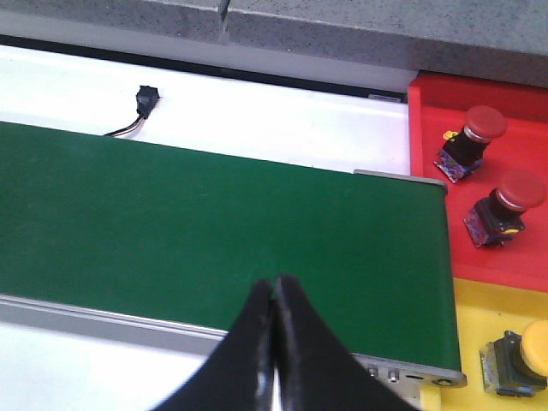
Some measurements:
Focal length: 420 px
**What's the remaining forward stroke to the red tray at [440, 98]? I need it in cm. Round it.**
40 centimeters

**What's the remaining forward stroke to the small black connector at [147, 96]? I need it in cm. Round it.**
39 centimeters

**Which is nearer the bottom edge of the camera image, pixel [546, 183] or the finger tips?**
the finger tips

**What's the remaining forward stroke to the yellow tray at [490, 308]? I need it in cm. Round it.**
21 centimeters

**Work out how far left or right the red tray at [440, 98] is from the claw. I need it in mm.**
right 189 millimeters

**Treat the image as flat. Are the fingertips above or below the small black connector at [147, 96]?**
below

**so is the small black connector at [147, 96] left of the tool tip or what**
yes

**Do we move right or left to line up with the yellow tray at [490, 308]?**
right

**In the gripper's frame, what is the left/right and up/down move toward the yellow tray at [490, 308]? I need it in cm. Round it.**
right 18 centimeters, down 15 centimeters

